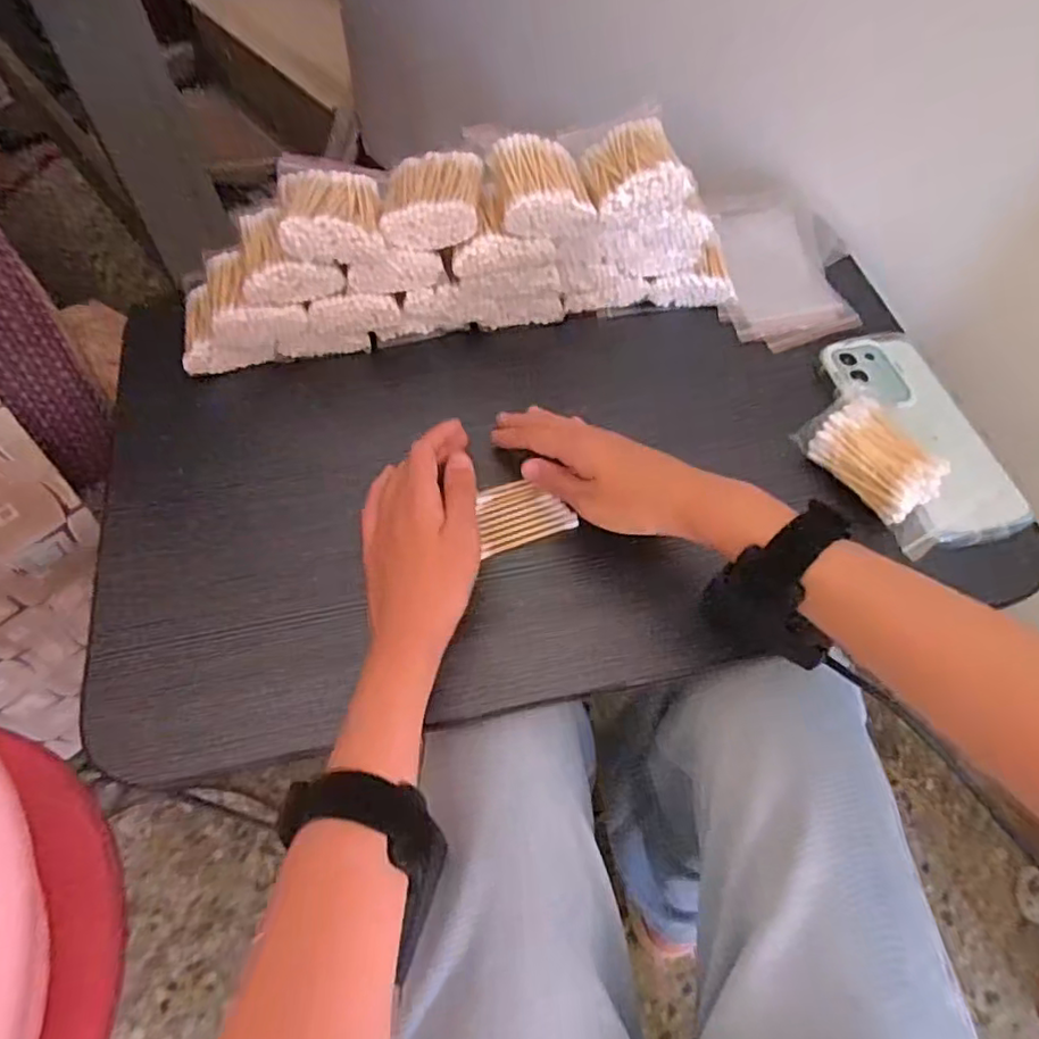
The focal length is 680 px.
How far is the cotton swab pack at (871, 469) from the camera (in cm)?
43.8
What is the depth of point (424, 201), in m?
0.45
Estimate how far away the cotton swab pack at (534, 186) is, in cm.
45.2
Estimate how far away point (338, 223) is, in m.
0.44
